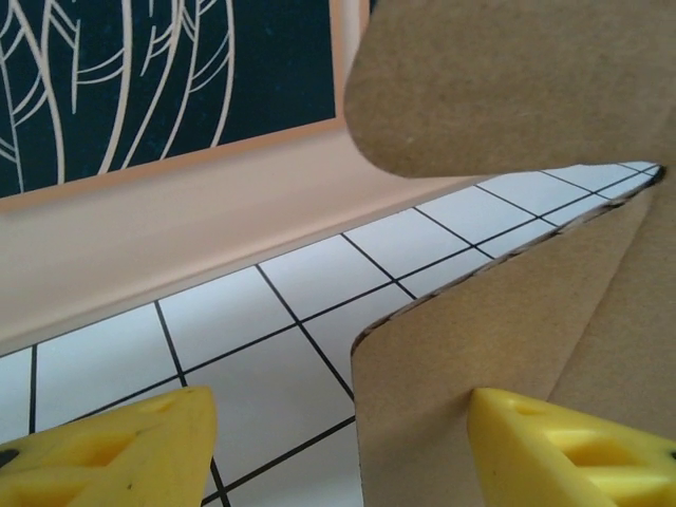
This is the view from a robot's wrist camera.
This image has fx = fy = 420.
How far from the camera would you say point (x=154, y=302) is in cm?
Around 38.3cm
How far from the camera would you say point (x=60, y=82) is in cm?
Around 30.8cm
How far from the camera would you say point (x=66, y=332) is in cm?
Around 36.0cm
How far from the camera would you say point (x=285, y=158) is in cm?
Around 42.9cm
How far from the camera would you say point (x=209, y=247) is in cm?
Around 43.1cm
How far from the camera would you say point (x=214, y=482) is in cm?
Around 24.8cm
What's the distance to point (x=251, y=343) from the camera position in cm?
Around 33.7cm
